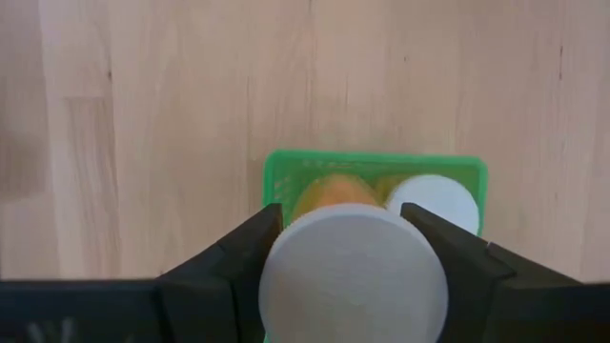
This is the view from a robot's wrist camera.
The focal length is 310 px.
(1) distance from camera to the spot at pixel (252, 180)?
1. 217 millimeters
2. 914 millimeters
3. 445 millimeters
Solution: 1. 217 millimeters
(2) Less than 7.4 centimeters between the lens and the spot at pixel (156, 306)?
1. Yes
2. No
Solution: 1. Yes
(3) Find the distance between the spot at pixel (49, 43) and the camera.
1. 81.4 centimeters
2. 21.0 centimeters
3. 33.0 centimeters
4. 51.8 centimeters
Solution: 2. 21.0 centimeters
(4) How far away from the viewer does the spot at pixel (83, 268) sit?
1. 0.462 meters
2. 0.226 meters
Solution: 2. 0.226 meters
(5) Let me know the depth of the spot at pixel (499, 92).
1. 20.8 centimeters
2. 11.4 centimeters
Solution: 1. 20.8 centimeters
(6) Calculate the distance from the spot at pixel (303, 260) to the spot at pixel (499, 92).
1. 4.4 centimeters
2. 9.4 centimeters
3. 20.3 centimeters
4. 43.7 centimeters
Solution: 3. 20.3 centimeters
